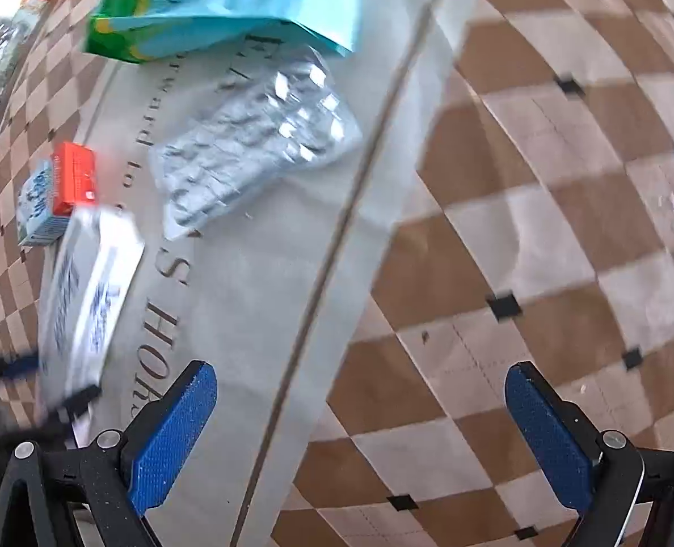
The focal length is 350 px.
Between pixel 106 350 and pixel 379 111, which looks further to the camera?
pixel 106 350

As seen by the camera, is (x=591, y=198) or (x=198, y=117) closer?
(x=591, y=198)

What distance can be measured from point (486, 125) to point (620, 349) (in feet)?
0.447

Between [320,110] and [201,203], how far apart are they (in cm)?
7.9

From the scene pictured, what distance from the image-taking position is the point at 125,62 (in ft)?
0.673

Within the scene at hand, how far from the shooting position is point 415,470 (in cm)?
16.6

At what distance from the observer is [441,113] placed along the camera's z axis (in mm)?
153

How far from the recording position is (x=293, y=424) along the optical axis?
181mm

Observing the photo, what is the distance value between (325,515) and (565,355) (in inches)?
6.61

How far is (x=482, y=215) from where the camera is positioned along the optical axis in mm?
151

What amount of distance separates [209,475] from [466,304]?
0.653 ft

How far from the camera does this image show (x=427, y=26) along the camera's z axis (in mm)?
151

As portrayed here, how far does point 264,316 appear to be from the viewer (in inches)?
7.10

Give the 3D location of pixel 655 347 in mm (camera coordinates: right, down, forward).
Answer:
(174, 44, 130)

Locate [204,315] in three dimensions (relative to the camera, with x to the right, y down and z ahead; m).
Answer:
(-0.076, 0.024, 0.190)

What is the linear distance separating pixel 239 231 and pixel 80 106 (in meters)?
0.219

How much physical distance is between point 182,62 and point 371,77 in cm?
13.4

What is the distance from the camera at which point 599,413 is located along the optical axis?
0.139m

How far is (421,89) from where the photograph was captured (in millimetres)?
154

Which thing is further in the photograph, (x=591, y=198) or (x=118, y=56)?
(x=118, y=56)

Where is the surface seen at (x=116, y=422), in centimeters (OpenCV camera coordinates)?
(-17.8, 11.9, 22.1)
